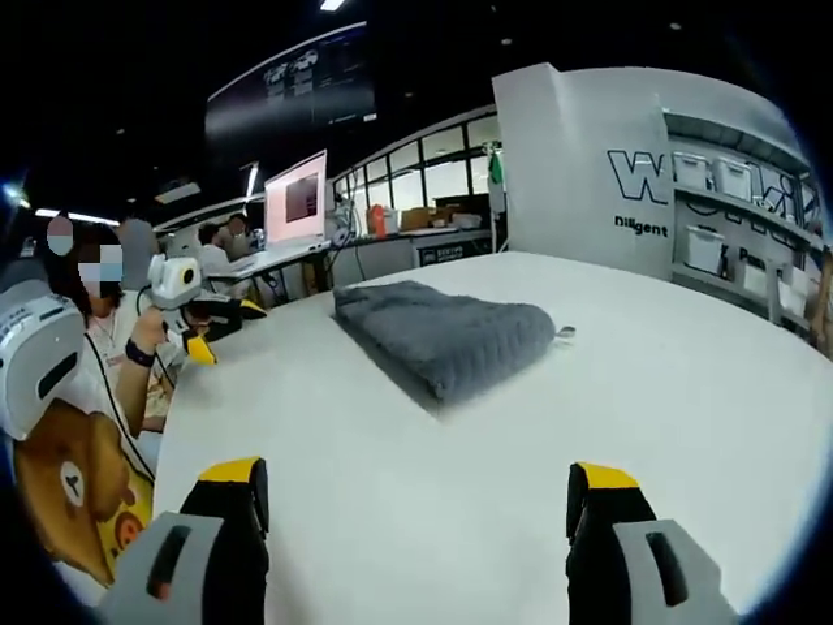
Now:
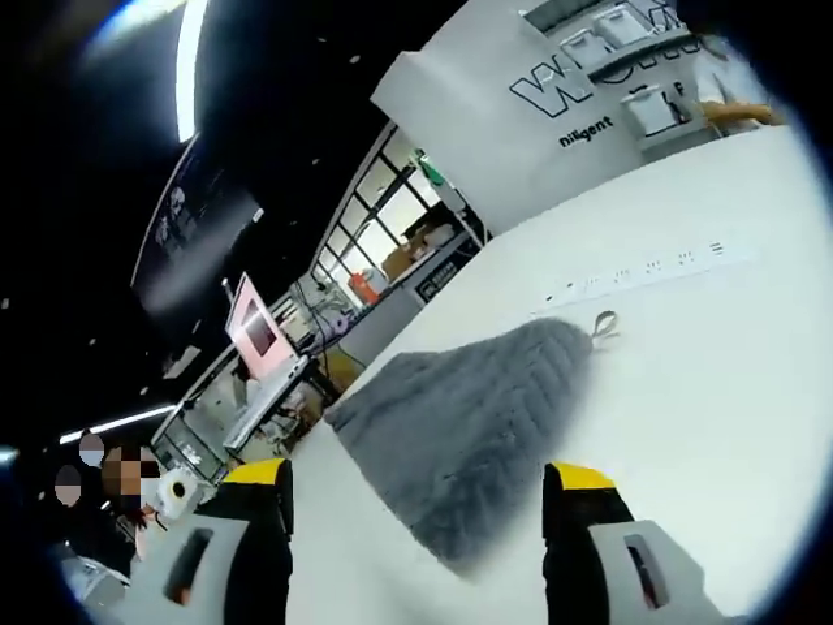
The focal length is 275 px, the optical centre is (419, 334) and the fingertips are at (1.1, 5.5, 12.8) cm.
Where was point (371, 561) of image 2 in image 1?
[346, 395]
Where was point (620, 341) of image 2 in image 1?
[570, 349]
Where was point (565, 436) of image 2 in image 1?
[511, 376]
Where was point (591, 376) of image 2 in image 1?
[544, 353]
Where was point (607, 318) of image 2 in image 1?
[568, 331]
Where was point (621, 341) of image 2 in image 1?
[571, 349]
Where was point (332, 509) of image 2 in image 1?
[314, 354]
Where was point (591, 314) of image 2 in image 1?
[561, 323]
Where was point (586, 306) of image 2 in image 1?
[558, 319]
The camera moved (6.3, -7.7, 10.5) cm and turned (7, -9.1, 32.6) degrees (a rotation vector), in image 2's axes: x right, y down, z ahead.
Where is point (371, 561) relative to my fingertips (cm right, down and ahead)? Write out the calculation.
Match in image 1: (346, 395)
Lens distortion: too large to triangulate
Depth ≈ 16.9 cm
Right of the camera ≈ -4.0 cm
Down from the camera ≈ 19.2 cm
From the fingertips = (right, down, depth) - fingertips = (-4.0, 19.2, 16.9) - (1.1, 5.5, 12.8) = (-5.1, 13.7, 4.1) cm
Between the fingers? no
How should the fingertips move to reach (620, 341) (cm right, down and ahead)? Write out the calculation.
Match in image 1: (570, 349)
Lens distortion: too large to triangulate
Depth ≈ 18.6 cm
Right of the camera ≈ 16.9 cm
Down from the camera ≈ 0.6 cm
From the fingertips = (right, down, depth) - fingertips = (16.9, 0.6, 18.6) - (1.1, 5.5, 12.8) = (15.8, -4.9, 5.8) cm
Between the fingers? no
